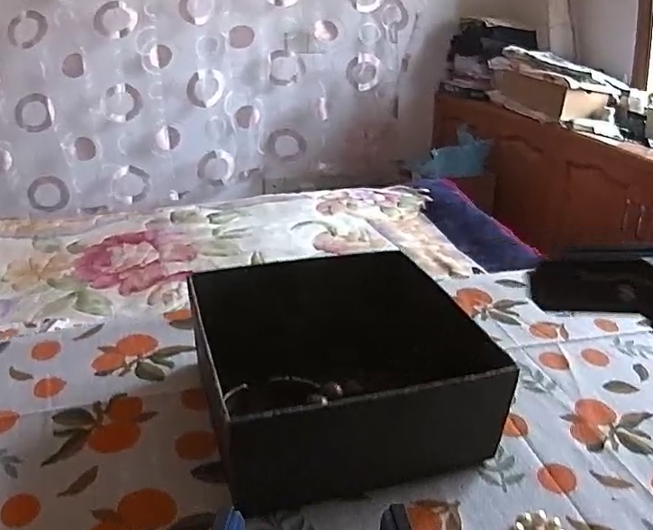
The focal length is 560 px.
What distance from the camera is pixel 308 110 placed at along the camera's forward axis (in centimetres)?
215.0

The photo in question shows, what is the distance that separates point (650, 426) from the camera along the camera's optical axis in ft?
0.904

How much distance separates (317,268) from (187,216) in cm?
107.8

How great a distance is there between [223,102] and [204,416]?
1.935 metres

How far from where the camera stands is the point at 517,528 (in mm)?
204

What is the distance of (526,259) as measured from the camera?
1.167 m

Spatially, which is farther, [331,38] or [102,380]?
[331,38]

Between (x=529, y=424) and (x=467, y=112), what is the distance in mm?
2043

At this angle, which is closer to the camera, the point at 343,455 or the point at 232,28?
the point at 343,455

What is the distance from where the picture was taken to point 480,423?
231mm

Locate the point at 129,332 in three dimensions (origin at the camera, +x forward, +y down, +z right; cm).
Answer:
(34.6, 4.1, -12.9)

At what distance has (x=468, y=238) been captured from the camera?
128.7 cm

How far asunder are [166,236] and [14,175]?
104.6 cm

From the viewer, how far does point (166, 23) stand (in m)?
1.844

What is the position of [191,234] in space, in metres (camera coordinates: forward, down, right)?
(1.239, -0.076, -0.305)

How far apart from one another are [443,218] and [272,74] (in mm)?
1036

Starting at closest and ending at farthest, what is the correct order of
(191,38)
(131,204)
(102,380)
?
(102,380) < (191,38) < (131,204)

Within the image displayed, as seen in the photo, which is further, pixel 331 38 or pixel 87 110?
pixel 331 38

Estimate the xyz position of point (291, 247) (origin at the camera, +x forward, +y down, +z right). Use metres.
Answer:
(1.184, -0.039, -0.074)

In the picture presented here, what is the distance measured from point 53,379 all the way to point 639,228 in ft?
5.088

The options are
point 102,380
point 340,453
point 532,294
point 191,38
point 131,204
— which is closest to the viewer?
point 532,294

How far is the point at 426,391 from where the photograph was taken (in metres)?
0.211

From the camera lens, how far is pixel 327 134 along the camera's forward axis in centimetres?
220.9
